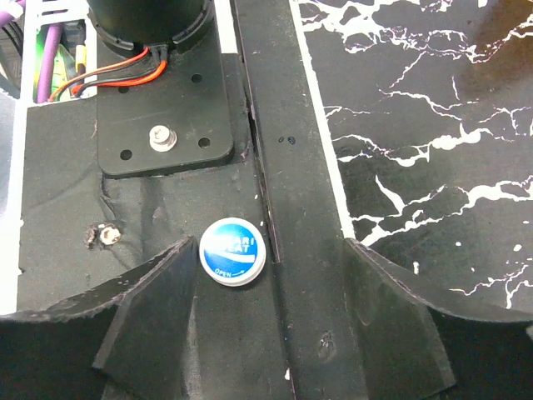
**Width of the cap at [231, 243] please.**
Somewhere near 1.1 inches.

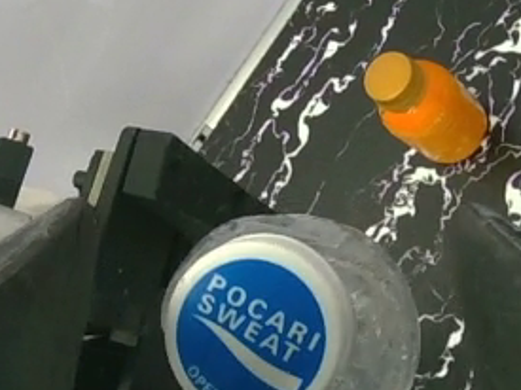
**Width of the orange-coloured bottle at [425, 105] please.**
Somewhere near 2.4 inches.

